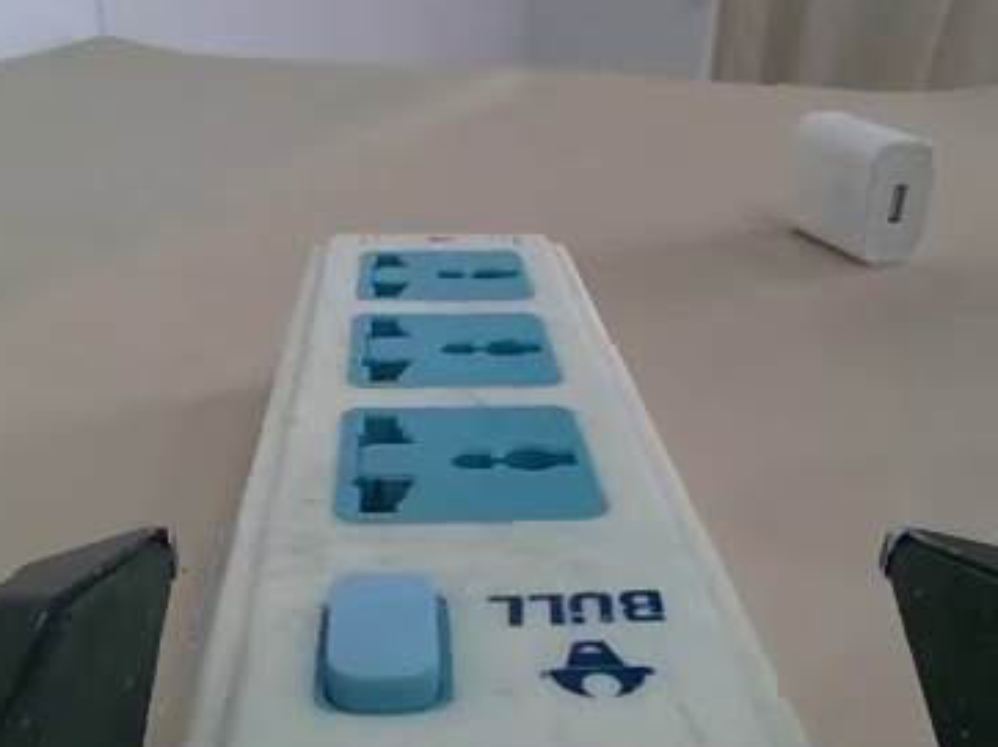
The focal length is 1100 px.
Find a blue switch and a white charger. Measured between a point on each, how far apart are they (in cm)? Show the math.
Blue switch: pixel (384, 629), depth: about 9.8 cm
White charger: pixel (861, 175), depth: about 30.7 cm
Difference in the image plane: about 16.1 cm
Depth difference = 30.7 - 9.8 = 20.9 cm
Straight-line distance = sqrt(difference in the image plane^2 + depth difference^2) = sqrt(16.1^2 + 20.9^2) = 26.4 cm
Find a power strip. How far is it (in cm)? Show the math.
Position in the image: (489, 723)
Edges: (197, 672), (770, 672)
Size in the image = 770 - 197 = 573 px
Actual size: about 5.2 cm
Depth = focal length * actual size / size in the image = 1100 * 5.2 / 573 = 10.0 cm
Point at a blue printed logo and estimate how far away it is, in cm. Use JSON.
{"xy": [594, 657], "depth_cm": 9.9}
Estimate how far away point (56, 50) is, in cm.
75.8
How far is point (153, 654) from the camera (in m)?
0.10
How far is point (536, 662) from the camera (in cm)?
9.9
